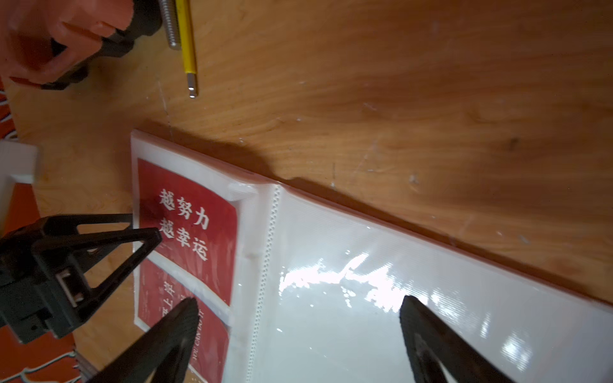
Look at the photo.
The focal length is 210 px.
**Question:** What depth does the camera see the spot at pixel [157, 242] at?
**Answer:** about 22.6 centimetres

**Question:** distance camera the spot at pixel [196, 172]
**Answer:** about 19.4 centimetres

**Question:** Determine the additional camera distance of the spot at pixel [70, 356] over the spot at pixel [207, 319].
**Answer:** about 34.4 centimetres

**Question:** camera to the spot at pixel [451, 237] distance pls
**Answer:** about 12.7 centimetres

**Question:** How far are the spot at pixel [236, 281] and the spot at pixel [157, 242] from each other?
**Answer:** about 9.9 centimetres

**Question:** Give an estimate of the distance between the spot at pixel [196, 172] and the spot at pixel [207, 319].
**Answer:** about 15.5 centimetres

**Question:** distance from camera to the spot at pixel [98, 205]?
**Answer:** about 36.3 centimetres

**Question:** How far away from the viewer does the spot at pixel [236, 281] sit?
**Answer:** about 19.8 centimetres

